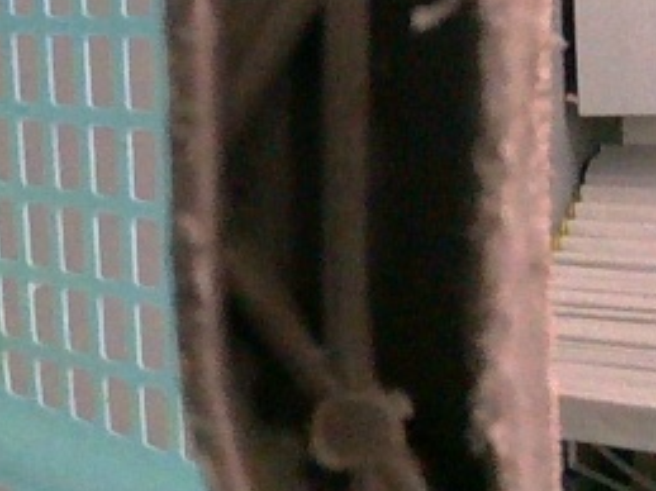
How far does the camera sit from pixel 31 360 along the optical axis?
0.323 meters

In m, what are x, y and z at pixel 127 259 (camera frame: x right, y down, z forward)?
(-0.059, 0.004, 0.292)

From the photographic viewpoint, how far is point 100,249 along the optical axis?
297mm

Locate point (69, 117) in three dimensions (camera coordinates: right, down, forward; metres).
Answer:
(-0.076, -0.038, 0.290)

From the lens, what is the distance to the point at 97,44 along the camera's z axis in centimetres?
27.8

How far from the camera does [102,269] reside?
0.298 m

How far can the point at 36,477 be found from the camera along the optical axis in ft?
1.070

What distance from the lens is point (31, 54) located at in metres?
0.291

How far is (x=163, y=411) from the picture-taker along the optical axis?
0.977 ft

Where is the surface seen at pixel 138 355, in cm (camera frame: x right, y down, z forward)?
(-5.6, 3.2, 29.8)

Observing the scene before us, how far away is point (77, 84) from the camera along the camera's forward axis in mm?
285

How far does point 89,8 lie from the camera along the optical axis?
276 mm
